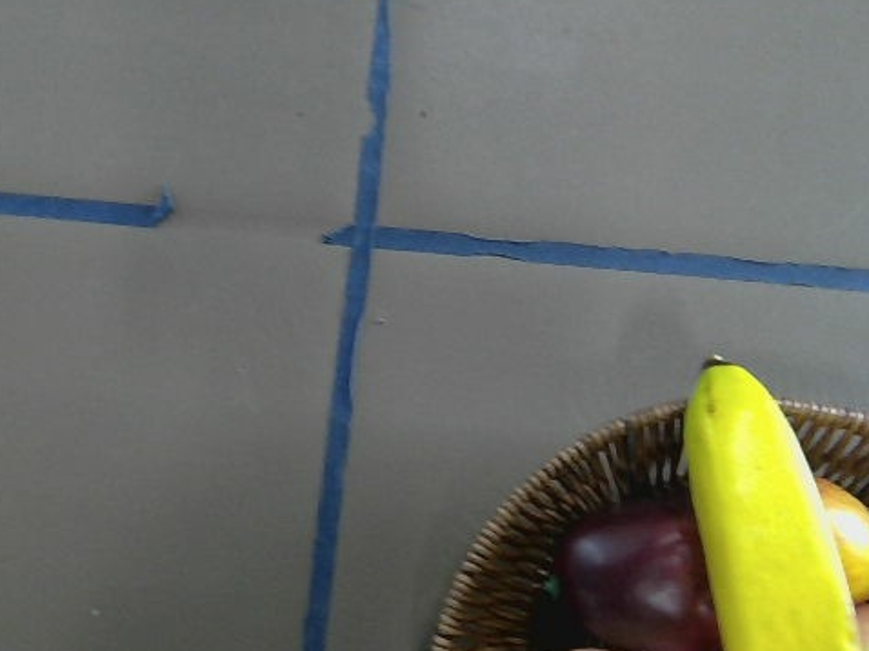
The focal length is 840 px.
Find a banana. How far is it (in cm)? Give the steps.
Position in the image: (782, 597)
Edges: (712, 588), (841, 567)
Span in the image = sqrt((841 - 712)^2 + (588 - 567)^2) = 131 px
Actual span ≈ 3.9 cm
Distance = focal length * actual span / span in the image = 840 * 3.9 / 131 = 25.0 cm
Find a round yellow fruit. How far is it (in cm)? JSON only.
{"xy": [862, 546], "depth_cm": 30.2}
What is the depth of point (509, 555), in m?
0.328
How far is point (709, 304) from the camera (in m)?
0.366
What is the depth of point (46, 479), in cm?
36.6
